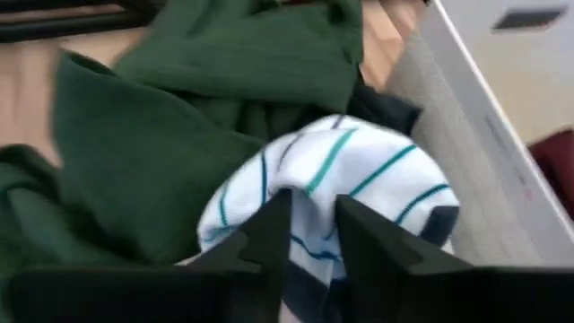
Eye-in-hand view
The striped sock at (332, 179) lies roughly 15 mm from the fingertips.
